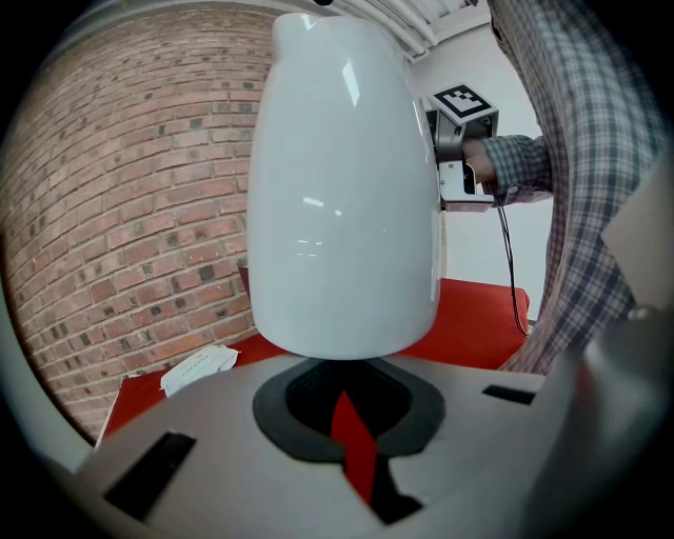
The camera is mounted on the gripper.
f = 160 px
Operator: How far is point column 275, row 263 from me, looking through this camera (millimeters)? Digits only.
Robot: 73
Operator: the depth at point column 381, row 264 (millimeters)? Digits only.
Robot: 68
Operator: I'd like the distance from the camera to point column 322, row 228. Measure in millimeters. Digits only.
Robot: 64
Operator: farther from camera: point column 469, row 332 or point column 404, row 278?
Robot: point column 469, row 332
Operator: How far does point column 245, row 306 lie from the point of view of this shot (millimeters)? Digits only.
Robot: 452
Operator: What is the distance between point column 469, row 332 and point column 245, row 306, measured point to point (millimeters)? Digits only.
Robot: 616
